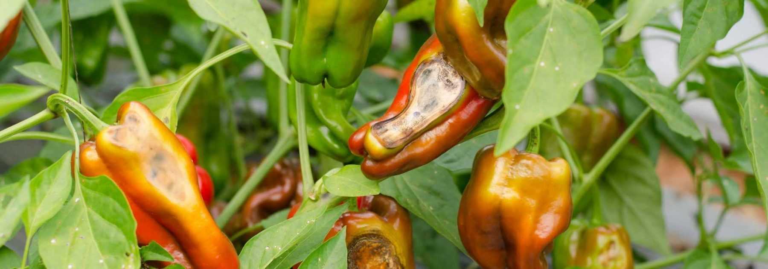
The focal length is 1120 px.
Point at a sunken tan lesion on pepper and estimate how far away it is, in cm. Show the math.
Pixel: (419, 107)
Opposite edges: (372, 157), (455, 69)
Apparent span = sqrt((455 - 372)**2 + (157 - 69)**2) = 121 px
True span ~ 7.5 cm
Depth = focal length * true span / apparent span = 1120 * 7.5 / 121 = 69.4 cm
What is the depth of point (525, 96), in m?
0.598
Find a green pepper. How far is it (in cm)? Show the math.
Pixel: (317, 126)
Opposite edges: (288, 84), (344, 161)
Apparent span = sqrt((344 - 288)**2 + (161 - 84)**2) = 95 px
True span ~ 7.0 cm
Depth = focal length * true span / apparent span = 1120 * 7.0 / 95 = 82.5 cm
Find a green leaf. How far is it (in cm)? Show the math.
Pixel: (634, 199)
Opposite edges: (619, 153), (661, 253)
Apparent span = sqrt((661 - 619)**2 + (253 - 153)**2) = 108 px
True span ~ 10.2 cm
Depth = focal length * true span / apparent span = 1120 * 10.2 / 108 = 105.8 cm
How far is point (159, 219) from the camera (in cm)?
69.5
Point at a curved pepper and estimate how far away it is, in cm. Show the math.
Pixel: (419, 118)
Opposite edges: (364, 173), (459, 76)
Apparent span = sqrt((459 - 364)**2 + (173 - 76)**2) = 136 px
True span ~ 8.4 cm
Depth = focal length * true span / apparent span = 1120 * 8.4 / 136 = 69.2 cm
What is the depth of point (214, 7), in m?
0.625
